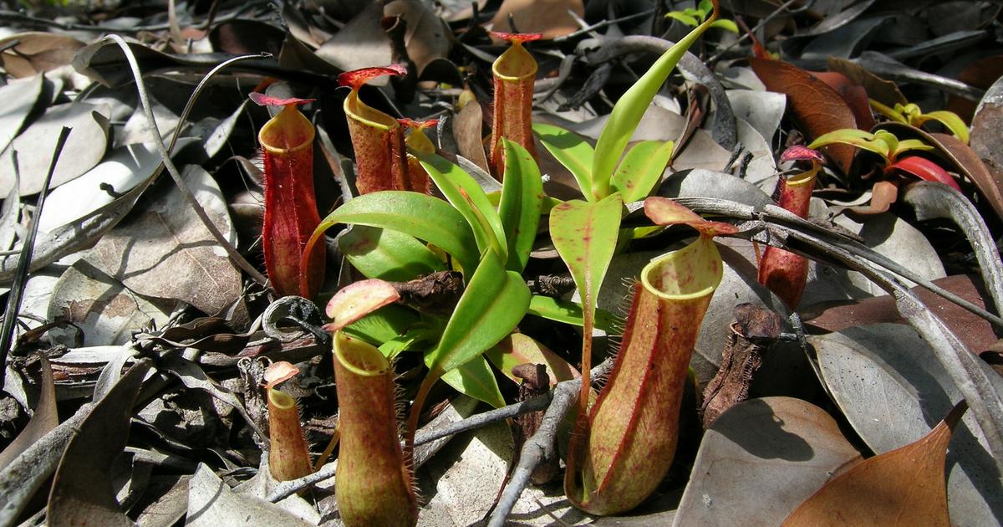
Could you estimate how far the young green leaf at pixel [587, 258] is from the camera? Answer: Estimated at 26.3 centimeters.
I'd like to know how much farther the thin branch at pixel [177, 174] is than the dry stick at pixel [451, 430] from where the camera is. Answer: Approximately 4.7 centimeters.
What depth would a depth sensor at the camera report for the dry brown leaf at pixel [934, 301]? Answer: The depth is 29.9 centimeters.
